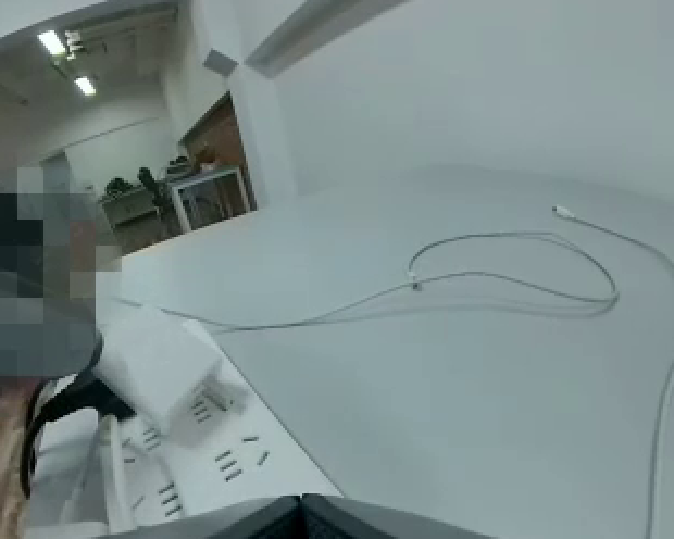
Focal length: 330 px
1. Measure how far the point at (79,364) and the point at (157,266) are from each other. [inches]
17.5
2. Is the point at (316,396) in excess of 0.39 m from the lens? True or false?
False
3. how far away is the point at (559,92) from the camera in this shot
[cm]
76.8
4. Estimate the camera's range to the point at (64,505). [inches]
4.5
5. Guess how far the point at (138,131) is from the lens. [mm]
4836
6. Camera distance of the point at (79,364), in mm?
119
